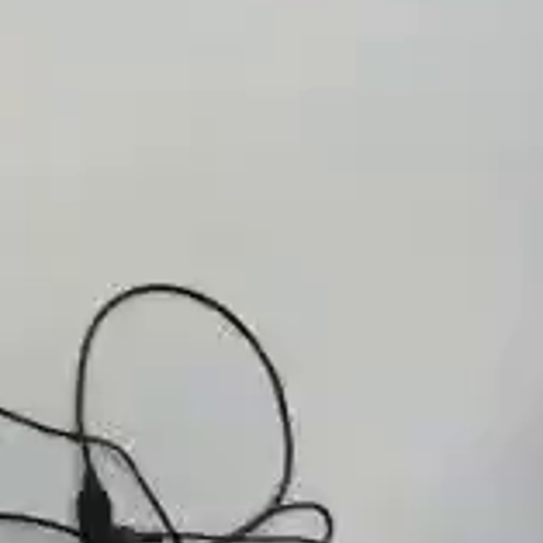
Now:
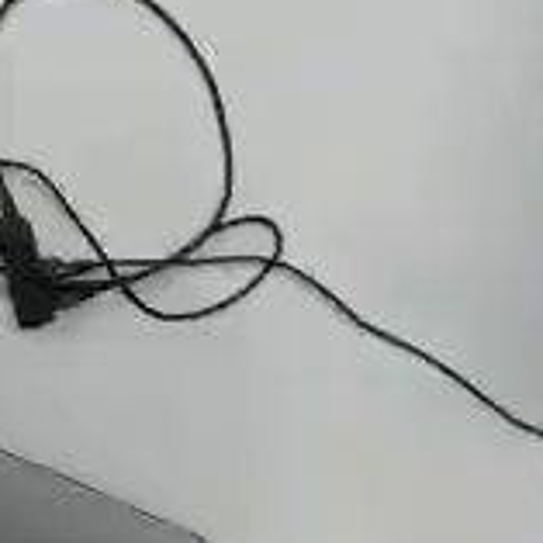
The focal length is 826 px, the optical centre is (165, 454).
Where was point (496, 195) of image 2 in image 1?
[526, 503]
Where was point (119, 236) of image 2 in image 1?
[186, 512]
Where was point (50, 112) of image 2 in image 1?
[136, 399]
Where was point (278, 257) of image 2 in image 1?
[328, 541]
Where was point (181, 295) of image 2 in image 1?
out of view
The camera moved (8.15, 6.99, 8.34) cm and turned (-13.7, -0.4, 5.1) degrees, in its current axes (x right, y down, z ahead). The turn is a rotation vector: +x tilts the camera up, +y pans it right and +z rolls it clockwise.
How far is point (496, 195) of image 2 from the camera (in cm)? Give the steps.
Match in image 1: (526, 503)
Lens distortion: small
Without the rotation = (526, 503) rotated by (13.7, 0.4, -5.1) degrees = (534, 270)
Shift in y = 270 - 195 = 75 px
Pixels from centre = 270 - 454 = -184 px
Depth = (focal length * move down - pixels from centre * move ahead) / shift = (826 * 6.99 - (-184) * 8.34) / 75 = (5773.74 - (-1534.56)) / 75 = 7308.3 / 75 = 97.4 cm
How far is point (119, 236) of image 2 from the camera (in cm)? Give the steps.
Match in image 1: (186, 512)
Lens distortion: small
Without the rotation = (186, 512) rotated by (13.7, 0.4, -5.1) degrees = (188, 311)
Shift in y = 311 - 236 = 75 px
Pixels from centre = 311 - 454 = -143 px
Depth = (focal length * move down - pixels from centre * move ahead) / shift = (826 * 6.99 - (-143) * 8.34) / 75 = (5773.74 - (-1192.62)) / 75 = 6966.36 / 75 = 92.9 cm
